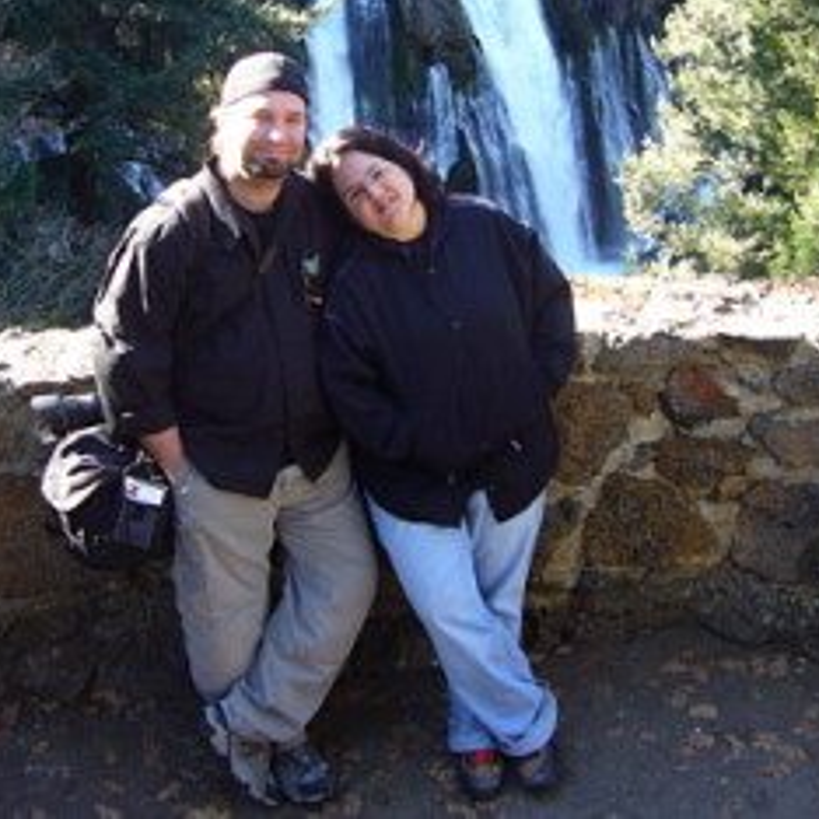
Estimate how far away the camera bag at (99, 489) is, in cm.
243.6
